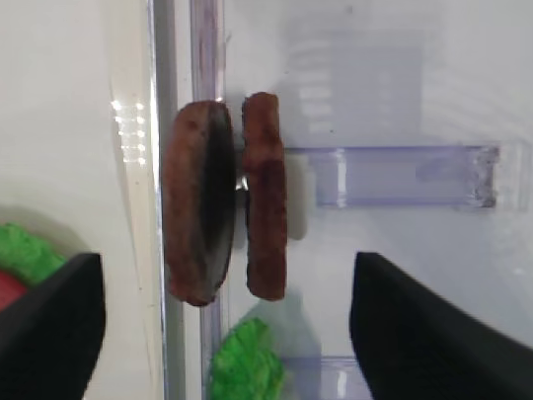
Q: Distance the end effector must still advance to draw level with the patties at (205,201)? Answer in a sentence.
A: Measured along the approach axis, the fingertips are short of the patties at (205,201) by 7.2 centimeters.
